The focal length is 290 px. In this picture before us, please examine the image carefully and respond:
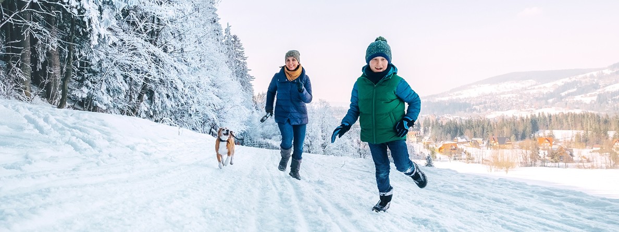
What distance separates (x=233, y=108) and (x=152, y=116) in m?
8.54

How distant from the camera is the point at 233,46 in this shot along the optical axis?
114 ft

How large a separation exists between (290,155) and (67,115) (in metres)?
5.56

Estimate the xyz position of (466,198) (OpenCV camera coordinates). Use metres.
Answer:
(2.09, 1.10, 3.87)

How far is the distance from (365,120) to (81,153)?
15.9ft

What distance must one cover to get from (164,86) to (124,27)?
3.25m

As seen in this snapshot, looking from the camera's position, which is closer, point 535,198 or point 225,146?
point 535,198

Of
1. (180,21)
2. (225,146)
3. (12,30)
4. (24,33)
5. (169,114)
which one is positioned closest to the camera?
(225,146)

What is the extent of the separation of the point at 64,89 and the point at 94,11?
3013mm

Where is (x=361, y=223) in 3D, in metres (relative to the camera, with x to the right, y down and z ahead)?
(0.46, 0.96, 2.60)

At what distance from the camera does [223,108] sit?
21.8 m

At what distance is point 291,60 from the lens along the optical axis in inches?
191

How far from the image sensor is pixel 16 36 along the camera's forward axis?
9.16 metres

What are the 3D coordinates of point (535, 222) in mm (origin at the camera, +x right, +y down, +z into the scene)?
(2218, 1041, 2854)

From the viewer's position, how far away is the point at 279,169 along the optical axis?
541cm

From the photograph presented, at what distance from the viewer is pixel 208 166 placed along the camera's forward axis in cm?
607

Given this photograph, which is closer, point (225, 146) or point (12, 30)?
point (225, 146)

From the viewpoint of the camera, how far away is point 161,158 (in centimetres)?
601

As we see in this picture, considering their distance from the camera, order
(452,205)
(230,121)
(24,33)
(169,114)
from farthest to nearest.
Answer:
(230,121)
(169,114)
(24,33)
(452,205)

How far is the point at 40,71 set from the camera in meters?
9.83

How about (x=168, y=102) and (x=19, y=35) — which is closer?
(x=19, y=35)

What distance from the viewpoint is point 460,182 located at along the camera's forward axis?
504 centimetres

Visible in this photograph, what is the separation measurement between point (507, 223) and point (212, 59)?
62.0ft
